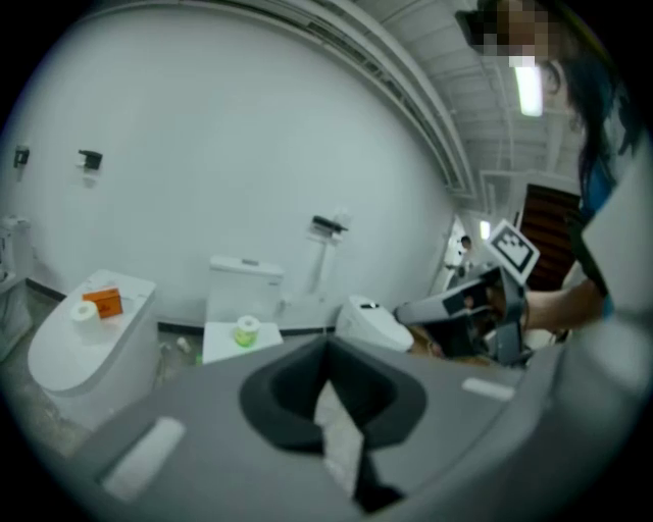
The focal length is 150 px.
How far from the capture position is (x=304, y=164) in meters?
0.993

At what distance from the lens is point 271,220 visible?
99.7 centimetres

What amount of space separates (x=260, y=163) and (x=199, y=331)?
4.177ft

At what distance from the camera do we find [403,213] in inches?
68.05

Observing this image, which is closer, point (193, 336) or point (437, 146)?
point (193, 336)

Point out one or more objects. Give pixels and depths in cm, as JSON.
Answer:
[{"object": "holder", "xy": [330, 224], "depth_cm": 115.6}]

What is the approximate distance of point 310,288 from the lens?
131.4 centimetres

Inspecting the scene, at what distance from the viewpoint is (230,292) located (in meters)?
0.647

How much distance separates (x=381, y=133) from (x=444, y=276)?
337.7 cm

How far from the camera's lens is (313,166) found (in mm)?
1030

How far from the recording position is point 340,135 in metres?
1.049

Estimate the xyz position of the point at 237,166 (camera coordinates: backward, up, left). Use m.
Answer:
(-0.783, 0.583, 0.562)

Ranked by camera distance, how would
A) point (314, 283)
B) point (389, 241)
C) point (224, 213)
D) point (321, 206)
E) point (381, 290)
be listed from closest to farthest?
point (224, 213) < point (321, 206) < point (314, 283) < point (389, 241) < point (381, 290)

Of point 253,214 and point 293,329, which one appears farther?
point 293,329

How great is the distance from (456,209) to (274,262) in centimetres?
393.9

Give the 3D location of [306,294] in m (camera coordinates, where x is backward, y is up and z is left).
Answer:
(-1.312, -0.293, 0.187)

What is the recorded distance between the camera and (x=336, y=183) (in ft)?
3.812

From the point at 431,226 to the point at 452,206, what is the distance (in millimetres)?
1158
